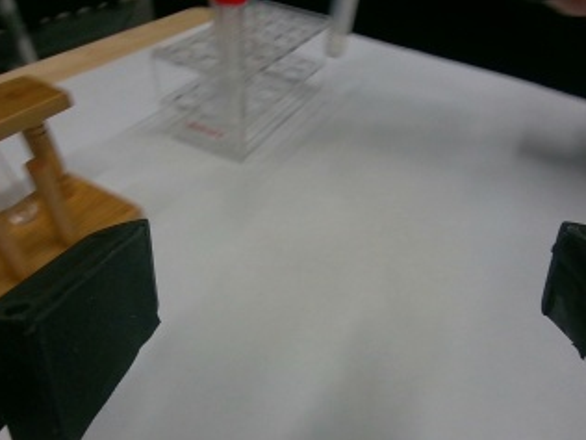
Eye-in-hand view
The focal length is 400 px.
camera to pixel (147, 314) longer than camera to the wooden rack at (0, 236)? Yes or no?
No
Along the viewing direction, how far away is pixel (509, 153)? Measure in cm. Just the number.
36.3
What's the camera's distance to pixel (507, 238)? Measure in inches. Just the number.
11.2
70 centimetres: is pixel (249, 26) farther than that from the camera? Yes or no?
No
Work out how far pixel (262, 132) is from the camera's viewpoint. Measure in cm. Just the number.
35.1
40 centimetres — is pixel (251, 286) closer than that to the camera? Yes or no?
Yes
